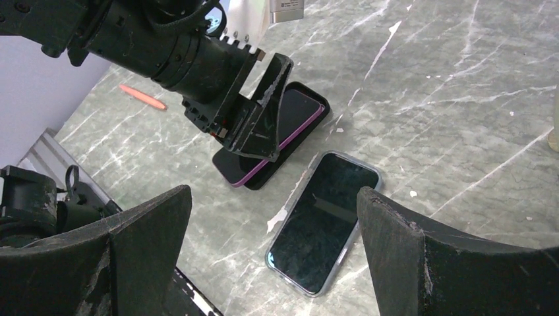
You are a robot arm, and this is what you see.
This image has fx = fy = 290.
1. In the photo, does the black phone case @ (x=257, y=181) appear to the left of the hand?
Yep.
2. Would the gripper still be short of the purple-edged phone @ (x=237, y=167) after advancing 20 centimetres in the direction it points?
Nope.
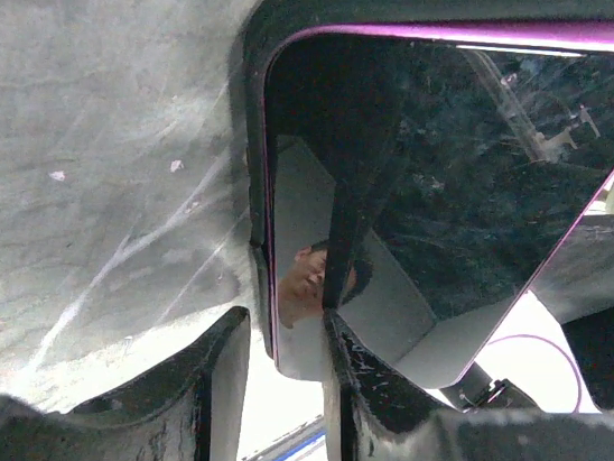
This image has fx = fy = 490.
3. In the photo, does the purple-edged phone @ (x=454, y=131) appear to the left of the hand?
Nope.
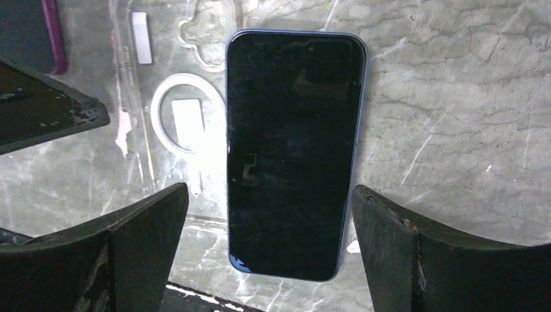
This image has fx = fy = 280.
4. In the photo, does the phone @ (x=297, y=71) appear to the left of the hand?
Nope.
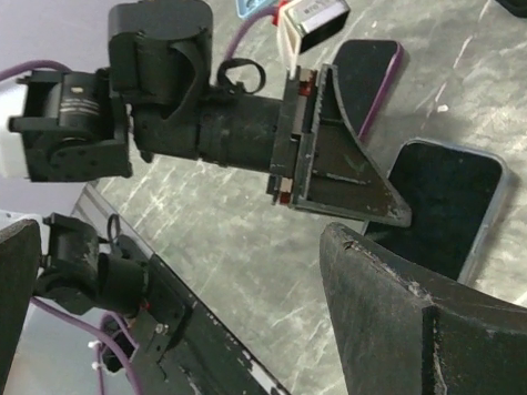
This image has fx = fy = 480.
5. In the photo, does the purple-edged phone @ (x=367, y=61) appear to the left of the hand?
Nope.
